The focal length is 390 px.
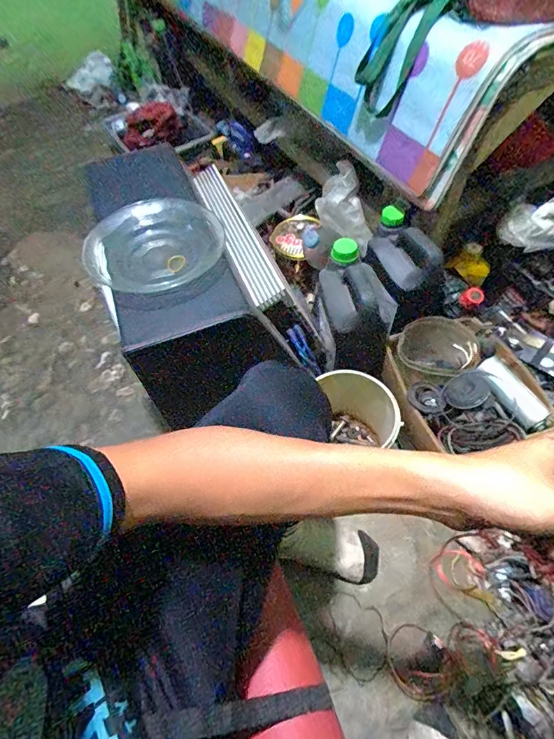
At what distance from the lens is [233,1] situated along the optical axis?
990 millimetres

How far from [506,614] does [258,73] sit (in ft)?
4.197

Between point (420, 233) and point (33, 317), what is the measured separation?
1.036 metres

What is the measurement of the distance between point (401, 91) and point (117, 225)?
52.7cm

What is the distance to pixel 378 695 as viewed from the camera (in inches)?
24.41

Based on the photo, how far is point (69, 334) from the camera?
111.0 centimetres

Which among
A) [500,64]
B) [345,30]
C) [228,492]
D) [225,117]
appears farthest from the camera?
[225,117]

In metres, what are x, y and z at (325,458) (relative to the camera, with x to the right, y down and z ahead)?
(0.036, 0.066, 0.290)

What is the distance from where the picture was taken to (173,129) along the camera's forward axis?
55.40 inches

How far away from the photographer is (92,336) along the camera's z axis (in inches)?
43.19

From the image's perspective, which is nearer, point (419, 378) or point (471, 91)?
point (471, 91)

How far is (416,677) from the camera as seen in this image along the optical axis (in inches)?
24.47

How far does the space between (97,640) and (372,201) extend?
90.5cm

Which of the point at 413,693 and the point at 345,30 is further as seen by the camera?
the point at 345,30

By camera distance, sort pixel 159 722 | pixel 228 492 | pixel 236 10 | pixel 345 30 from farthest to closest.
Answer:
1. pixel 236 10
2. pixel 345 30
3. pixel 159 722
4. pixel 228 492

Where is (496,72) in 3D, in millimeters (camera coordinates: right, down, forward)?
(310, -419, 547)

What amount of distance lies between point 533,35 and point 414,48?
0.171m

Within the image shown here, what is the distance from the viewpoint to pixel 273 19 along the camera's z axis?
2.848ft

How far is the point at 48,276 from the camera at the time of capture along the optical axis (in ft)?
3.970

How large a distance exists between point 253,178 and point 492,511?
4.153ft

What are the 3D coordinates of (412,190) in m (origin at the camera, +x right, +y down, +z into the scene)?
(0.239, -0.315, 0.687)

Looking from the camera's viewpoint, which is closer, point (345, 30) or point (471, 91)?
point (471, 91)

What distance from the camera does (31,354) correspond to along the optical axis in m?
1.065
